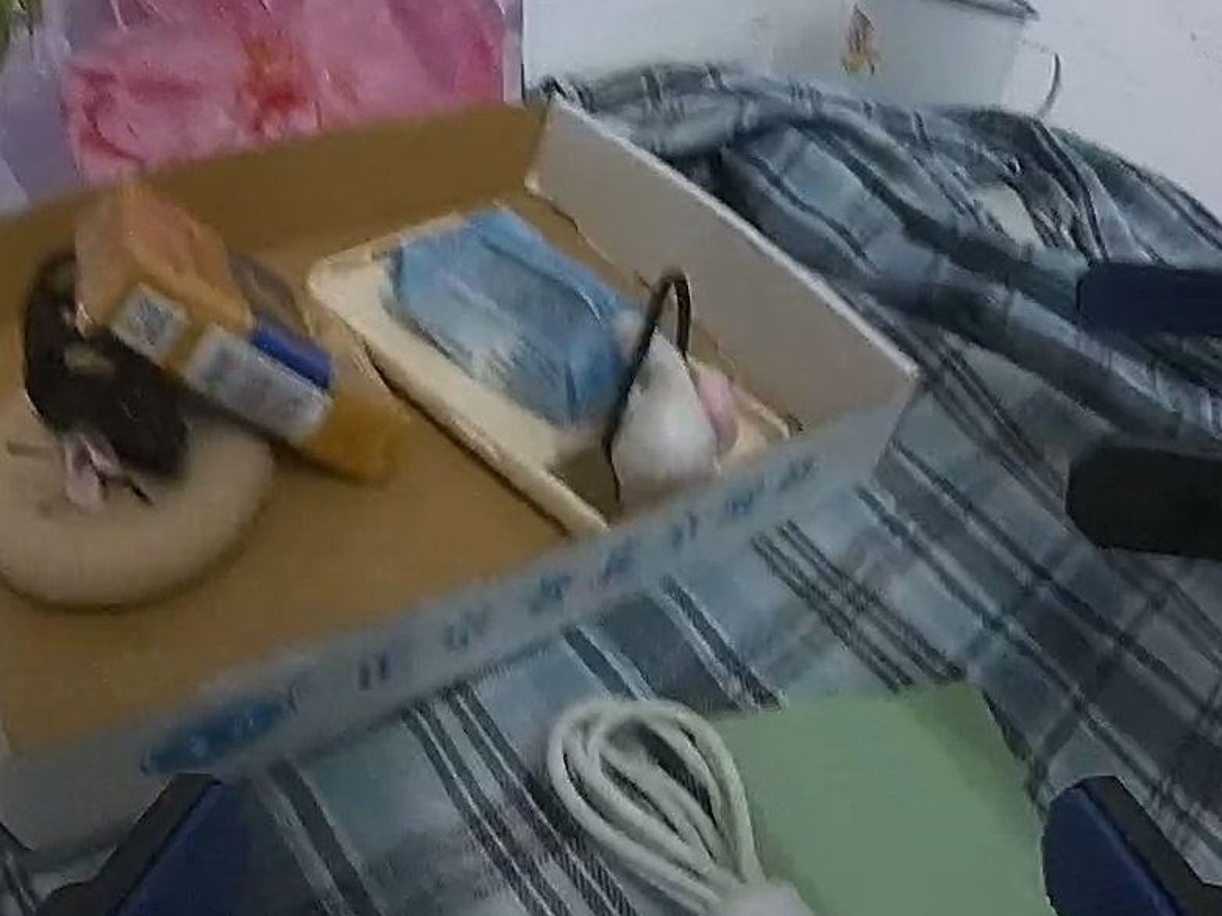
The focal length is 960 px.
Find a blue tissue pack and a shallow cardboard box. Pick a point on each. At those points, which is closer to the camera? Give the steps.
Blue tissue pack: pixel (503, 320), depth ≈ 25.9 cm
Shallow cardboard box: pixel (433, 640), depth ≈ 18.1 cm
Comparison: 18.1 < 25.9
Answer: shallow cardboard box
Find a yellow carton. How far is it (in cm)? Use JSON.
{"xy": [253, 336], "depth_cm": 19.4}
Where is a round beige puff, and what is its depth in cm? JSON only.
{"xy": [105, 523], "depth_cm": 18.9}
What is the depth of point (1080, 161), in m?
0.454
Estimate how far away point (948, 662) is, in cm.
23.0
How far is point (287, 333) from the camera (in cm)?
20.8
